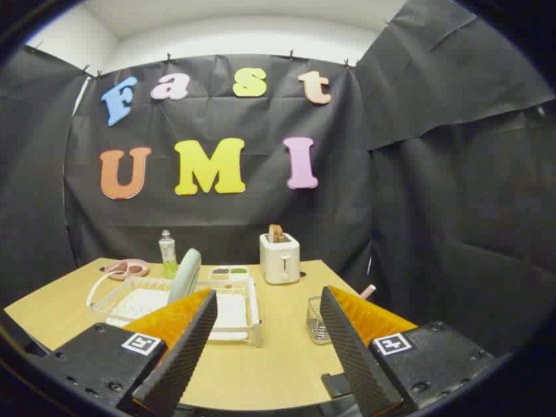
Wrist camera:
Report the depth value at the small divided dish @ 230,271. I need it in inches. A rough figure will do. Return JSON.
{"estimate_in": 32}
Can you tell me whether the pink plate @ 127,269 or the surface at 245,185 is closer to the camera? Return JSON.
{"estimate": "pink plate @ 127,269"}
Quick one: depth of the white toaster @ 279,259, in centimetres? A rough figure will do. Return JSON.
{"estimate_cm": 70}
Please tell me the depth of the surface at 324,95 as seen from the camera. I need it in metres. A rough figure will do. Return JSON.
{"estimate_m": 1.09}
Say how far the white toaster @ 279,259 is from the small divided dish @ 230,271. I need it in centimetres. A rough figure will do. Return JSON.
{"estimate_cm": 24}
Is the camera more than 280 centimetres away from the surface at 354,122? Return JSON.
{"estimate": false}
